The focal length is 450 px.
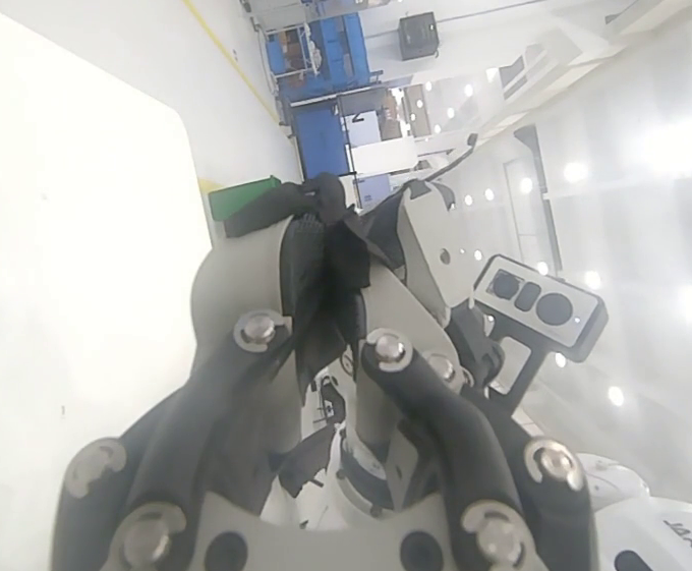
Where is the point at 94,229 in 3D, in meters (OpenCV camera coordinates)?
(-0.297, -0.070, 0.522)

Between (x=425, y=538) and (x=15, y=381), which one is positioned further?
(x=15, y=381)

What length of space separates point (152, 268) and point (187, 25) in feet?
10.147

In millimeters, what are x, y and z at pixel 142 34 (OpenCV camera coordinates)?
(-1099, -1369, 2279)

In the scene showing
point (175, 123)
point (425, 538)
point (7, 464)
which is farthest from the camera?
point (175, 123)

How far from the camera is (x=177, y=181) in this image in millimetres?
790

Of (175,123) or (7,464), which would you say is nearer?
(7,464)

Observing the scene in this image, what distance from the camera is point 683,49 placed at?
14.024 feet

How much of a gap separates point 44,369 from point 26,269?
0.093 meters

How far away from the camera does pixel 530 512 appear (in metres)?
0.077

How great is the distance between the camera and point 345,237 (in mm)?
132

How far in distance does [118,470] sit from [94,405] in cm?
46.9

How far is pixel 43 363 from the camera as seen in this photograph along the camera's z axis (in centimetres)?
41.5

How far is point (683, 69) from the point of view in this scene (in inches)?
169.95

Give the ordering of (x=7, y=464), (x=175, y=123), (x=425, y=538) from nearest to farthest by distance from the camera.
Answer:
(x=425, y=538), (x=7, y=464), (x=175, y=123)

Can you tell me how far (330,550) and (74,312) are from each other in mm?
489

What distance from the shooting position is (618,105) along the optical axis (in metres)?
5.103

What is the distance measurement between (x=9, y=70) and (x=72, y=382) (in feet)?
1.024

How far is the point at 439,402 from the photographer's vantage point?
3.44 inches

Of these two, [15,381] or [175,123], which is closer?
[15,381]

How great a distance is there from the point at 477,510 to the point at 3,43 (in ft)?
1.849

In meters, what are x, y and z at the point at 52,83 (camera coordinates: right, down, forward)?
(-0.329, -0.228, 0.477)

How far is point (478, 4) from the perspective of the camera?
4.855 meters
